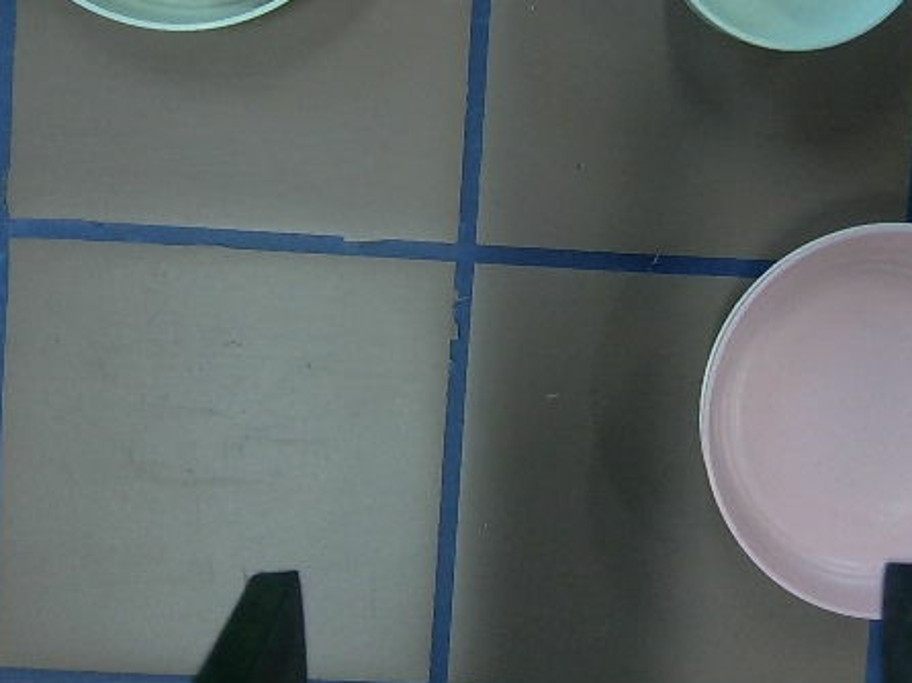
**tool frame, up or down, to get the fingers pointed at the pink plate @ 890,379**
Down.

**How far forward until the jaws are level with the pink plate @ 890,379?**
About 35.1cm.

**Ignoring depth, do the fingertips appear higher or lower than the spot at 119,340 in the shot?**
Lower.

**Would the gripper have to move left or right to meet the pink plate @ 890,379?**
Right.

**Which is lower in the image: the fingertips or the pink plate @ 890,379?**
The fingertips.

